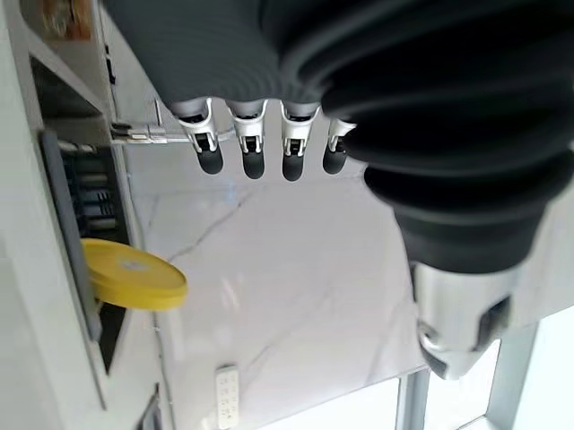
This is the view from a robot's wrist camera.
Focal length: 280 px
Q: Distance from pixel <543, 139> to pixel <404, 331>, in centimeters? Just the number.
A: 124.5
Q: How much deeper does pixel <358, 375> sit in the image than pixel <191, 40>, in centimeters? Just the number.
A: 104.2
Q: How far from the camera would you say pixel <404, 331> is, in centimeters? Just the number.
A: 114.1
